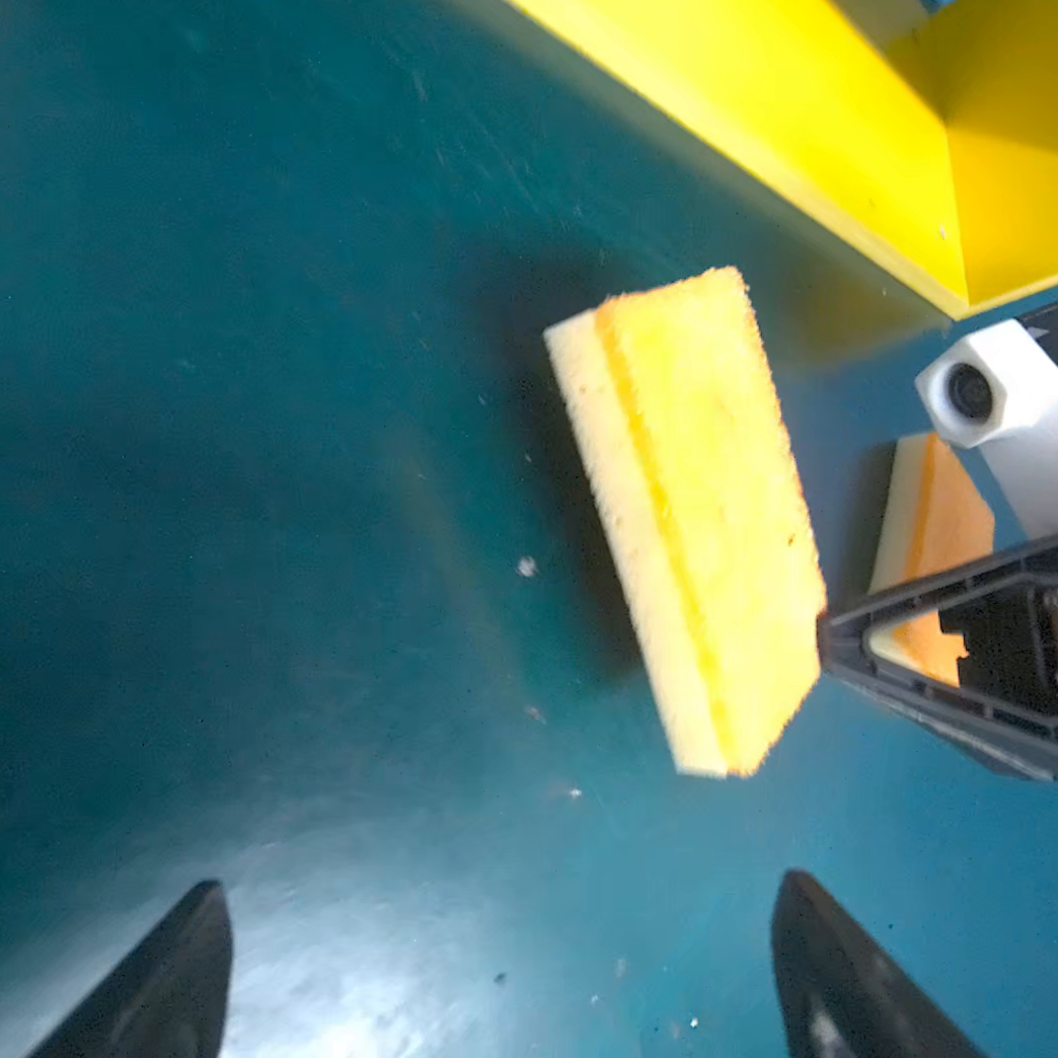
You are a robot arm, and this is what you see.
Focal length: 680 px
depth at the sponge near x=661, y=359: 0.175 meters
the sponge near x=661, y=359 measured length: 0.115 meters
